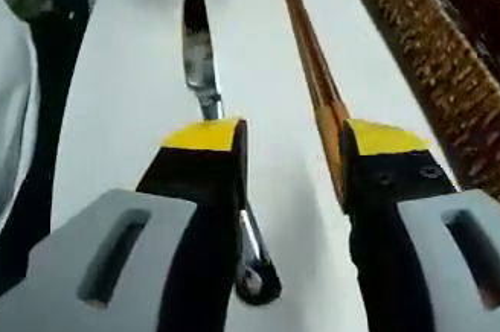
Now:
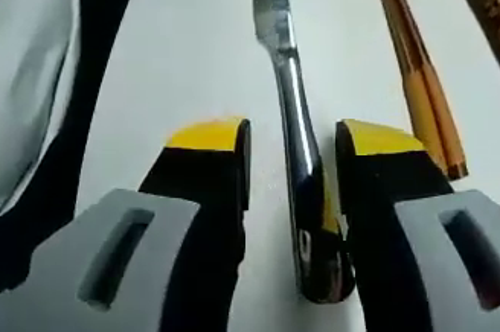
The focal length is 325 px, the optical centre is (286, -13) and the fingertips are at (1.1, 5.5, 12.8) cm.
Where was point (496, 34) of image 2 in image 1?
[410, 66]
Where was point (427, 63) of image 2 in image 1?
[337, 99]
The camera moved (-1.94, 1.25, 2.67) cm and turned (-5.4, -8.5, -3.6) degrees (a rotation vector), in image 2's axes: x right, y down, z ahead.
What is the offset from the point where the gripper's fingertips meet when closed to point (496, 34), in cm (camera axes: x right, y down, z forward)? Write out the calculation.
Same point in image 1: (410, 66)
Lens distortion: too large to triangulate
Depth ≈ 17.5 cm
Right of the camera ≈ 13.5 cm
Down from the camera ≈ 3.0 cm
From the fingertips = (right, down, depth) - fingertips = (13.5, 3.0, 17.5) - (1.1, 5.5, 12.8) = (12.4, -2.5, 4.7) cm
Is that point where the fingertips would close? no
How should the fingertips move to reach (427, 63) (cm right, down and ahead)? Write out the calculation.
Same point in image 1: (337, 99)
Lens distortion: too large to triangulate
Depth ≈ 15.5 cm
Right of the camera ≈ 7.4 cm
Down from the camera ≈ 4.0 cm
From the fingertips = (right, down, depth) - fingertips = (7.4, 4.0, 15.5) - (1.1, 5.5, 12.8) = (6.3, -1.5, 2.7) cm
Is that point where the fingertips would close? no
